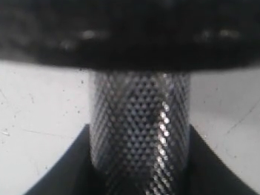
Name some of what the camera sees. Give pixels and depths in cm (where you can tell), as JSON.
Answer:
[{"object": "knurled bar", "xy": [141, 114], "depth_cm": 8.5}, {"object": "disc", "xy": [134, 2]}]

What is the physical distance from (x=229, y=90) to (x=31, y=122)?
90 millimetres

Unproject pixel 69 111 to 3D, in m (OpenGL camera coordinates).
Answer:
(-0.027, -0.006, -0.165)

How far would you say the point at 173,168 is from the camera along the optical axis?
0.285 feet

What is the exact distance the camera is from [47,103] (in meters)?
0.167

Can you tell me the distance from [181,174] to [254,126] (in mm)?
70

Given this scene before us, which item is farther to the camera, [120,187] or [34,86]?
[34,86]

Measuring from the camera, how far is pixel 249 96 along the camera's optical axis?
0.144m

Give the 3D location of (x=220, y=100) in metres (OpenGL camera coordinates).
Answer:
(0.036, -0.001, -0.147)

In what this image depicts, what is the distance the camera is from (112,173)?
88 millimetres

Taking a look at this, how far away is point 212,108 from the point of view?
149mm

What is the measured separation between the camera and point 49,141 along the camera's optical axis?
0.171m

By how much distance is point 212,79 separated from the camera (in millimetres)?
146

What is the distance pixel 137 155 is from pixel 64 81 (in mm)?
85

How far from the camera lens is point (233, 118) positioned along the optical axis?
0.148 meters
